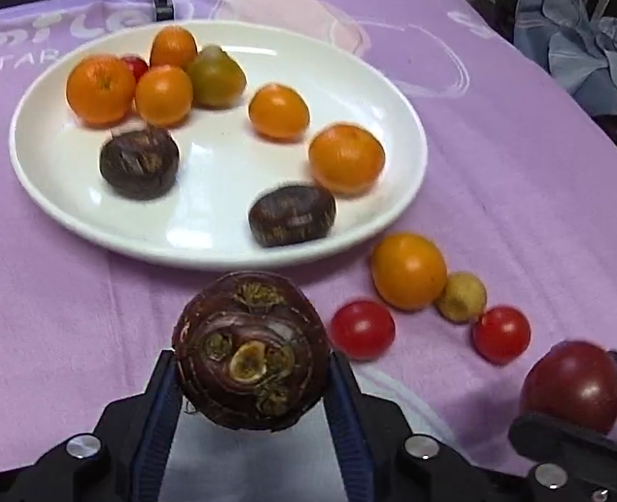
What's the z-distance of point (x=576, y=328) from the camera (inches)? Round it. 9 inches
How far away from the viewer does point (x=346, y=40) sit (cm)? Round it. 38 centimeters
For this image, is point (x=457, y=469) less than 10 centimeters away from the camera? yes
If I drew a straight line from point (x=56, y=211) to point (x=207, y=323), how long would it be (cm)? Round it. 11 centimeters
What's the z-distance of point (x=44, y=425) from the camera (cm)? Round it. 15 centimeters
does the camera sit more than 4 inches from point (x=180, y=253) yes
